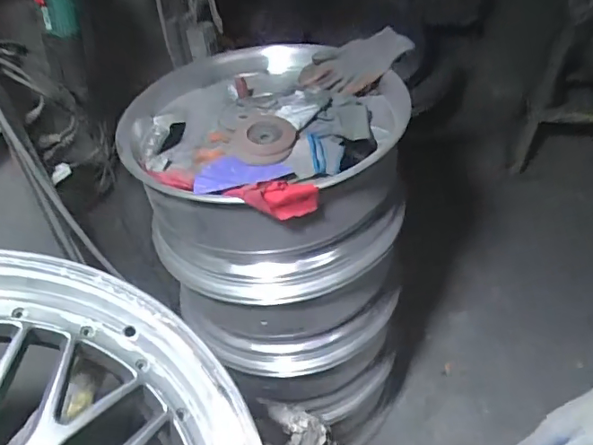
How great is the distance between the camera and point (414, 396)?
1.306 metres

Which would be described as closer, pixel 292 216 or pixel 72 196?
pixel 292 216

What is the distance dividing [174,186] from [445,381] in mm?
947

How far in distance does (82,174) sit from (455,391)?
1033 mm

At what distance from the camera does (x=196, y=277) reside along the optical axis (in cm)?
86.6

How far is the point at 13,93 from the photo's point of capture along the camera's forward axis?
0.776m

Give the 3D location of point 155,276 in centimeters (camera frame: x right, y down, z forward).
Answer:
(-31.5, 12.1, 114.1)

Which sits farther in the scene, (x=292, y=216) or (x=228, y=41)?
(x=228, y=41)

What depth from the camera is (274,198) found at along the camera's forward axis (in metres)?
0.693

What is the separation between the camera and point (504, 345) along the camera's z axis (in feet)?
4.569

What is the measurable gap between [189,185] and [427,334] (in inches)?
36.23

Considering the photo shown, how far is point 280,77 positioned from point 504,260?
1.095m

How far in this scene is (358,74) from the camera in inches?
35.21

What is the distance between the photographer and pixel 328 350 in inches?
38.25

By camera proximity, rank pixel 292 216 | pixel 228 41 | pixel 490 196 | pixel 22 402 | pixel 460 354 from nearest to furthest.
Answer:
1. pixel 292 216
2. pixel 22 402
3. pixel 228 41
4. pixel 460 354
5. pixel 490 196

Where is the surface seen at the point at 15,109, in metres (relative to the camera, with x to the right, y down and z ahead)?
(-0.425, -0.170, 0.772)

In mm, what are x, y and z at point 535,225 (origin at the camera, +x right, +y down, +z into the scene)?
(805, 11, 1720)

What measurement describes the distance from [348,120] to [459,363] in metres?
0.838

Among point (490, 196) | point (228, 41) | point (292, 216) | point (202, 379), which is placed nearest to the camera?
point (202, 379)

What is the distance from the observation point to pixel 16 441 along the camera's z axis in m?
0.627

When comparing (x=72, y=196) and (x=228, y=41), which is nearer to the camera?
(x=72, y=196)

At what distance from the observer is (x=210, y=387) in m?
0.528

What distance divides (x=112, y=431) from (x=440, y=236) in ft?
3.793
